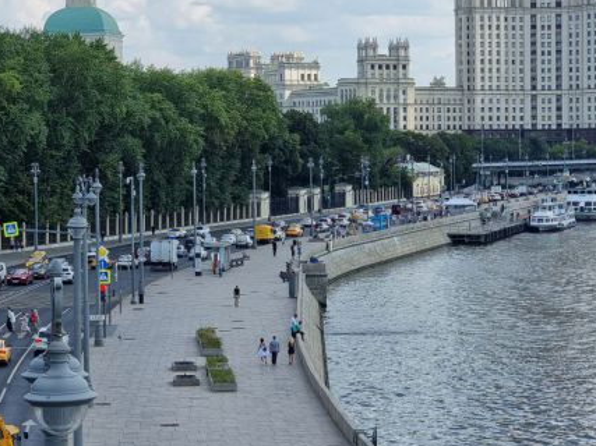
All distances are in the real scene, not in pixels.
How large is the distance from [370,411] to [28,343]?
51.6 ft

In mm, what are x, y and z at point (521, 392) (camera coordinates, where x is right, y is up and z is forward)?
(9241, -7022, 64055)

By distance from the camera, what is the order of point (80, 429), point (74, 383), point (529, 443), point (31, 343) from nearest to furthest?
point (74, 383) → point (80, 429) → point (529, 443) → point (31, 343)

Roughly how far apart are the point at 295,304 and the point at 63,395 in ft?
199

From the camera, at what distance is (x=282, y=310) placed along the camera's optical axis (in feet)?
250

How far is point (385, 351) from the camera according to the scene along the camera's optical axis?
75.5 meters

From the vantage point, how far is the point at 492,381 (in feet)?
219

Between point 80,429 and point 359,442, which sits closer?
point 80,429

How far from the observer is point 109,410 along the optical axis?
158ft

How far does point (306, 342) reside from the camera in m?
67.5

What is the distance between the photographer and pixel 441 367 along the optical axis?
231 feet

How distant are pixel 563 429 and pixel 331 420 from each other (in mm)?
12488

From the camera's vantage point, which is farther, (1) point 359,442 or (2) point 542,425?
(2) point 542,425

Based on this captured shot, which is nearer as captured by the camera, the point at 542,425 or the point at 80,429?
the point at 80,429

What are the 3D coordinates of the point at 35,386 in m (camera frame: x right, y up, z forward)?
(-3.12, -1.95, 18.22)

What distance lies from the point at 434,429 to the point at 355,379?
1151 cm

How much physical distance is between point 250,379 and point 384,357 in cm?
1971

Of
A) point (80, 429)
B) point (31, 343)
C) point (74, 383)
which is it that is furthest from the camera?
point (31, 343)

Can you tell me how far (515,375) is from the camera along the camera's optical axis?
2698 inches

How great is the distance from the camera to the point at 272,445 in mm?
43105

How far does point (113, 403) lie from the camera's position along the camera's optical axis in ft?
162

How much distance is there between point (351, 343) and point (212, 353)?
2029cm

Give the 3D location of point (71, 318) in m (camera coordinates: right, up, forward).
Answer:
(-10.76, -4.55, 72.83)
